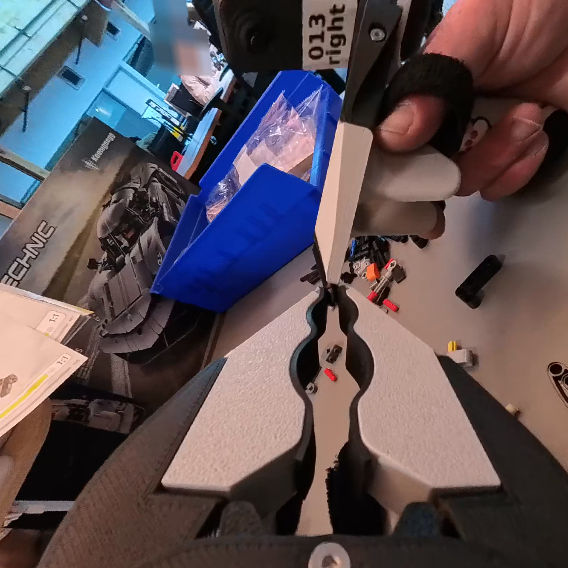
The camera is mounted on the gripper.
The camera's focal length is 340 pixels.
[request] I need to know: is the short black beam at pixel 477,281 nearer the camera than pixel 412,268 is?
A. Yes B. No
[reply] A.
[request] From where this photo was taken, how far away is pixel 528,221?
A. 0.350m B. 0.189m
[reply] B.
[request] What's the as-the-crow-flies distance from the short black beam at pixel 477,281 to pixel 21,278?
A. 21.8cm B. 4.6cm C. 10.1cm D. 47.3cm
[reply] D.
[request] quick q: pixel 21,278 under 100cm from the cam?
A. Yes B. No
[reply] A.
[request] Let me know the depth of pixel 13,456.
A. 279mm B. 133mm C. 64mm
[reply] A.
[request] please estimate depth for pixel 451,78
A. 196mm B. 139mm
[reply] B.
